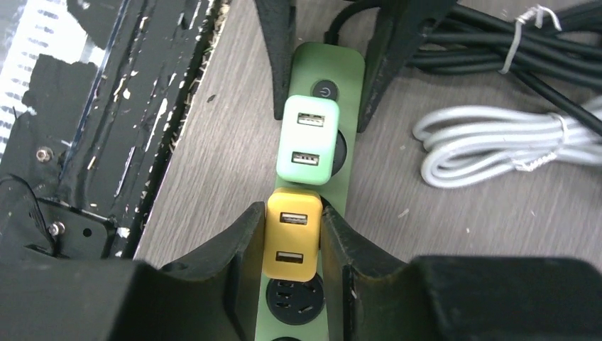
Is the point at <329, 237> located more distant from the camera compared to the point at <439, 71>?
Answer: no
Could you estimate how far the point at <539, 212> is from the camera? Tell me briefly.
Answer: Measured from the camera, the point at <539, 212> is 0.228m away.
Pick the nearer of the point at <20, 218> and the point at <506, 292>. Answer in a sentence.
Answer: Comparing the point at <20, 218> and the point at <506, 292>, the smaller distance from the camera belongs to the point at <506, 292>.
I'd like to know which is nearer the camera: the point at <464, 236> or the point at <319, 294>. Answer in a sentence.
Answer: Of the point at <464, 236> and the point at <319, 294>, the lower depth value goes to the point at <319, 294>.
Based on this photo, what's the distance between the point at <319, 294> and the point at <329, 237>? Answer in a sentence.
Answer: The vector from the point at <319, 294> to the point at <329, 237> has a length of 0.078m.
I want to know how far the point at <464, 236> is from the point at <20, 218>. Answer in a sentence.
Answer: Between the point at <464, 236> and the point at <20, 218>, the distance is 0.322m.
